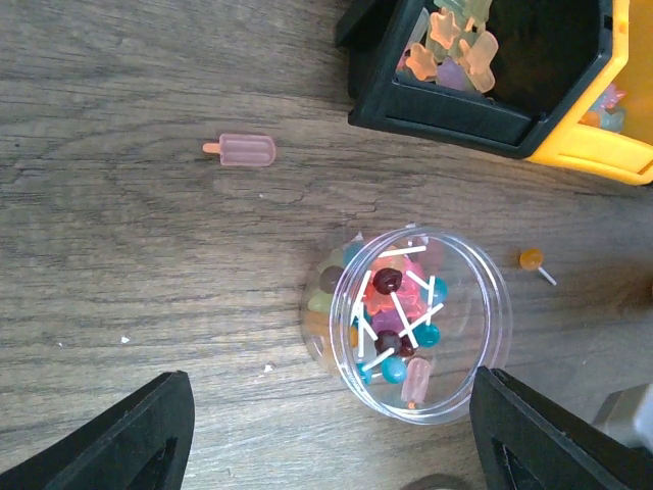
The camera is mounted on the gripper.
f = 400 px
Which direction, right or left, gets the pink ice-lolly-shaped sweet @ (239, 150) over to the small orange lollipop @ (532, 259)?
Right.
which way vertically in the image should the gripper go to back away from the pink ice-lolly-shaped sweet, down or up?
Down.
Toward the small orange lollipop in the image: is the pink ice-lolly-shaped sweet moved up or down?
Down.
